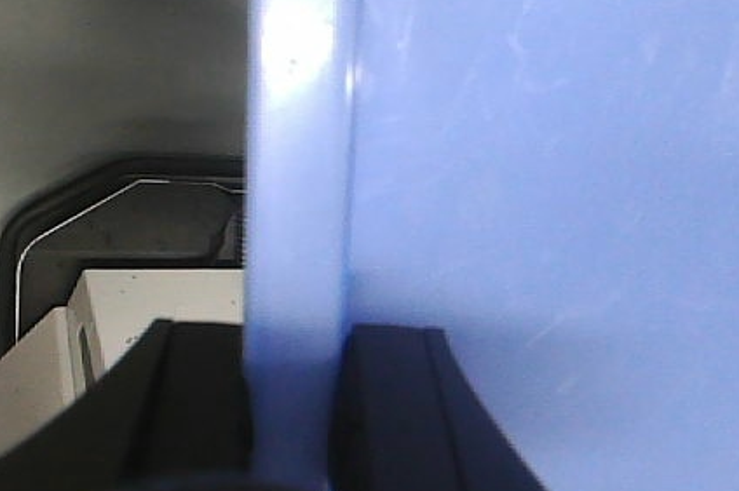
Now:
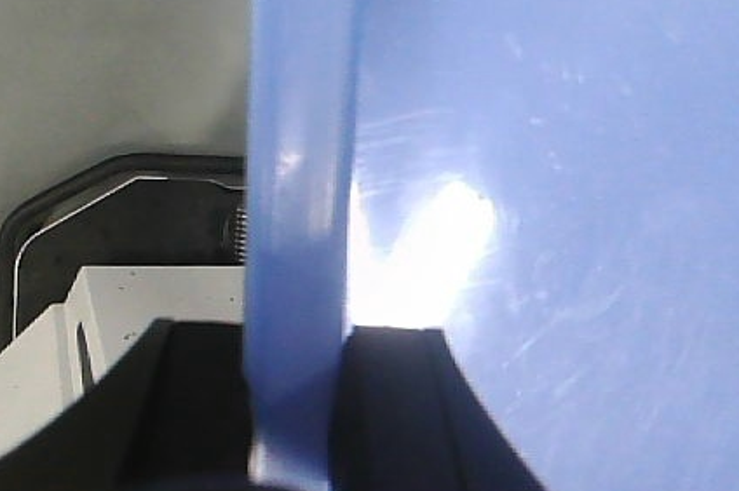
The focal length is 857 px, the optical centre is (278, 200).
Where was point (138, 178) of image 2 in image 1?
[140, 182]
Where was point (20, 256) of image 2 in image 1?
[21, 260]
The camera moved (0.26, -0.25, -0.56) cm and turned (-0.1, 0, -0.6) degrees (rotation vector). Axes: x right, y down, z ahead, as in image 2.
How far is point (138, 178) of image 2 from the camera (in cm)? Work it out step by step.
Same point in image 1: (140, 182)
Lens distortion: small
Corrected for the turn = (140, 182) rotated by (0.1, 0, 0.6) degrees = (140, 179)
Disparity in x = 140 - 138 = 2 px, too small to triangulate
Depth ≈ 100.4 cm
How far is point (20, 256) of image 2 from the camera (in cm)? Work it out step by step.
Same point in image 1: (21, 260)
Lens distortion: small
Corrected for the turn = (21, 260) rotated by (0.1, 0, 0.6) degrees = (20, 256)
Disparity in x = 20 - 20 = 0 px, too small to triangulate
Depth ≈ 96.5 cm
